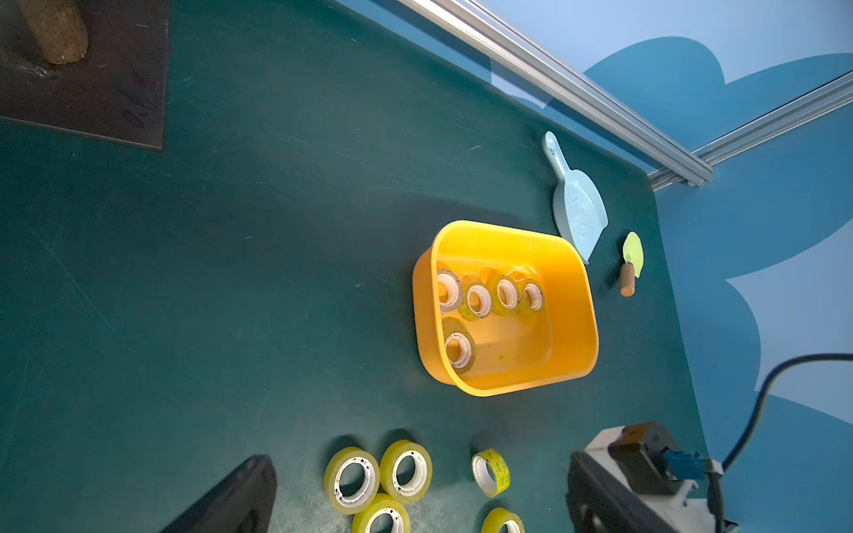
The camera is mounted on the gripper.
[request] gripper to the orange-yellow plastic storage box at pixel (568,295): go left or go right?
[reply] Right
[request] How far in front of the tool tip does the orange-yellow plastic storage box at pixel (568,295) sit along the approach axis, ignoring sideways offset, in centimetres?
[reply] 28.9 cm
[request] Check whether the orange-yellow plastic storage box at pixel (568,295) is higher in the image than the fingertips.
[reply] Yes
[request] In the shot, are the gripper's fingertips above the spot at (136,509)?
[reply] Yes
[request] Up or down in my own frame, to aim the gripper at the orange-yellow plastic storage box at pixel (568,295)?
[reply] Down
